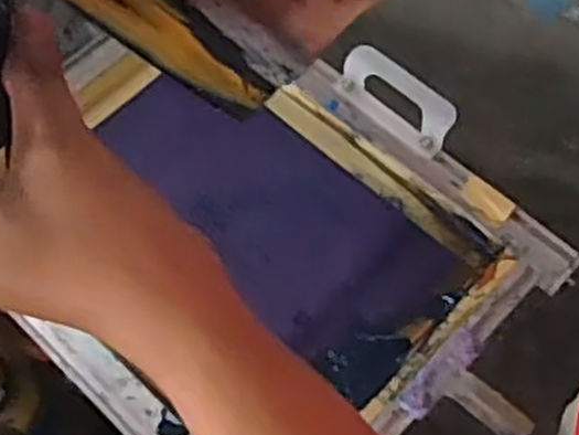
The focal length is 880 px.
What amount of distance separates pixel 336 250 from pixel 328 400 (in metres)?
0.466

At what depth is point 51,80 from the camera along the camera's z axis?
1.001ft

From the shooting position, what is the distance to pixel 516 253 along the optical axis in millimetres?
756

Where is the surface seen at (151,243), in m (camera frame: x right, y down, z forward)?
(-0.045, 0.008, 0.289)

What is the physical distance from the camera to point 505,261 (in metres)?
0.755

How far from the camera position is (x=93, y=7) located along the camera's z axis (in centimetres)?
39.2

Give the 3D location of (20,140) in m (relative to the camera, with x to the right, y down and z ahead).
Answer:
(-0.090, -0.026, 0.292)

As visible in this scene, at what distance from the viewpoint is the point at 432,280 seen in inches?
30.09

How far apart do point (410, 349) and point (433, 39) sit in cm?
104.8

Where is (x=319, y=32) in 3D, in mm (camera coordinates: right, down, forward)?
(16, -99, 469)

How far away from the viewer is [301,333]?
0.741 metres

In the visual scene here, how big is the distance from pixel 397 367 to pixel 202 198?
0.223 metres

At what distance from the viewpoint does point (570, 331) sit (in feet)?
4.127

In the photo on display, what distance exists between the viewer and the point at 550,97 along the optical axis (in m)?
1.616

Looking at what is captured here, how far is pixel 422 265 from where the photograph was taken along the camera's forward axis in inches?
30.30

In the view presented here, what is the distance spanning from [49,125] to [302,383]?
0.402ft
